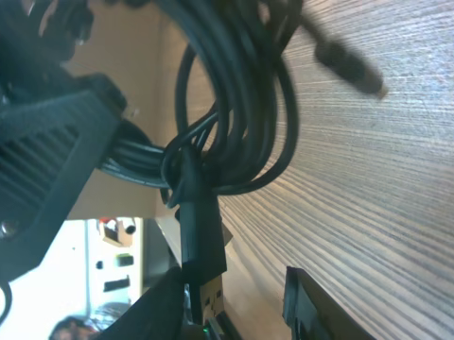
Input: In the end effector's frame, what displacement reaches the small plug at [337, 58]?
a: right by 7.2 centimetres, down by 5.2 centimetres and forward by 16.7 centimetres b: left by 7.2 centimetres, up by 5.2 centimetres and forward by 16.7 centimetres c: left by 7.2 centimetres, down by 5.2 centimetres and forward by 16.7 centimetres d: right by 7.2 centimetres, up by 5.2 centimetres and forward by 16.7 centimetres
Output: d
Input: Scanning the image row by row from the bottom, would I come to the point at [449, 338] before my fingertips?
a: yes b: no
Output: a
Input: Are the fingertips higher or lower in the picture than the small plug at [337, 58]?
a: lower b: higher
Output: a
